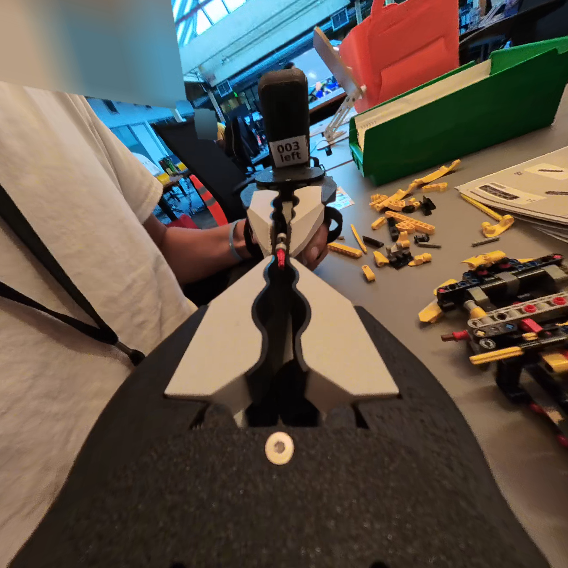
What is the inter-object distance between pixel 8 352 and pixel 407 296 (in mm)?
305

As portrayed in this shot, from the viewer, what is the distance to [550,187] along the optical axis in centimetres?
26.2

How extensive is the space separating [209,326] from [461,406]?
0.544ft

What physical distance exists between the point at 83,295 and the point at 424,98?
686mm

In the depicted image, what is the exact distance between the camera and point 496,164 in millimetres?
350

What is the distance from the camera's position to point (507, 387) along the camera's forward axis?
0.463 ft

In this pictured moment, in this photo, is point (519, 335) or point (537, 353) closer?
point (537, 353)

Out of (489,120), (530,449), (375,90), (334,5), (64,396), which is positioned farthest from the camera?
(334,5)

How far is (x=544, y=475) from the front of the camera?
0.12 meters

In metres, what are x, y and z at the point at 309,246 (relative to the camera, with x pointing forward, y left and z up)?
(0.234, -0.025, 0.037)

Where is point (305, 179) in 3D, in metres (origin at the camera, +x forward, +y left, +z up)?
(0.232, -0.021, 0.102)

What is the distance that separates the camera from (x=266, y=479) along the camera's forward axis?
0.148 ft

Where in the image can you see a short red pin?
[280,256]

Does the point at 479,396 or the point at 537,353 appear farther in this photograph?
the point at 479,396

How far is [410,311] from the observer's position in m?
0.22

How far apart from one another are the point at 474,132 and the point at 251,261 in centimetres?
41.2

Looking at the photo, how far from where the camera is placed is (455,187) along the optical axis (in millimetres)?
343

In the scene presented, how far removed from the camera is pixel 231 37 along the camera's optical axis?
4.81m

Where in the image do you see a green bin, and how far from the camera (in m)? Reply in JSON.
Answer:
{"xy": [461, 123], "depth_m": 0.373}
